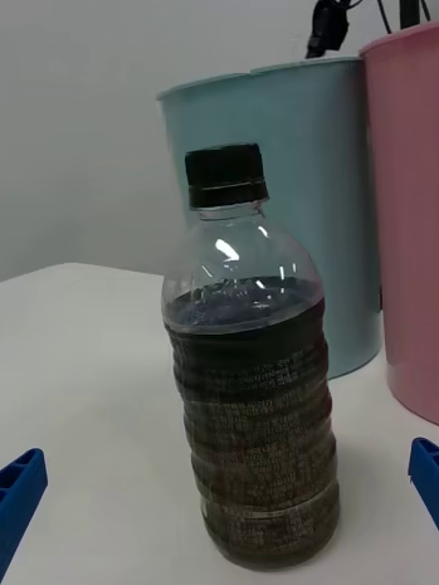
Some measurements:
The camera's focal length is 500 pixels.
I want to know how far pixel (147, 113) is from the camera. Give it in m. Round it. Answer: 1.65 m
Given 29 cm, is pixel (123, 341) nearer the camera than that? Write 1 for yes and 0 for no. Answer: 0
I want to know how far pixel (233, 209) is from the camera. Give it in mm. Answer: 188 mm
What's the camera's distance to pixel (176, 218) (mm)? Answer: 1785 mm
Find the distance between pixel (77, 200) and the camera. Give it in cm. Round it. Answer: 152 cm
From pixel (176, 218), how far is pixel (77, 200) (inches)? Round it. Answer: 15 in
